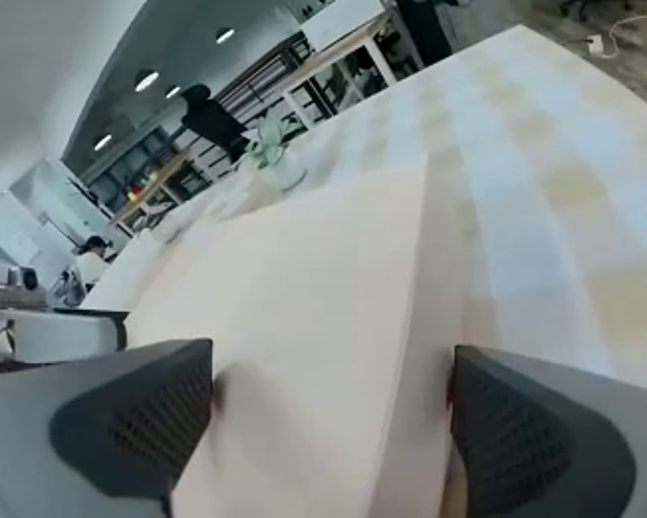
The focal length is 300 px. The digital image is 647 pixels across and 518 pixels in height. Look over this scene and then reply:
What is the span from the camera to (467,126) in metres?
0.227

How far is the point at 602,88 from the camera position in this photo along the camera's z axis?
0.481 ft

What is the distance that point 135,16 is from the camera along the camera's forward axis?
196.1 cm

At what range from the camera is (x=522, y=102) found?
0.197 meters

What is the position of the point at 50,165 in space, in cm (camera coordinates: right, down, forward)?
(-467.1, -136.4, 392.7)

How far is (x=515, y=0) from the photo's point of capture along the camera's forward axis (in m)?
2.357

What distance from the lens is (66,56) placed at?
2391 millimetres

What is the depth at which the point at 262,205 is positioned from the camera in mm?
388

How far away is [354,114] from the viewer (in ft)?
1.373

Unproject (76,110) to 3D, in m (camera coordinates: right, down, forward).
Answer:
(-3.361, -1.836, 3.043)

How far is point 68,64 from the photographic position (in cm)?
247.8

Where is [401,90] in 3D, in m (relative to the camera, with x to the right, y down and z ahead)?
(0.111, -0.234, 0.369)
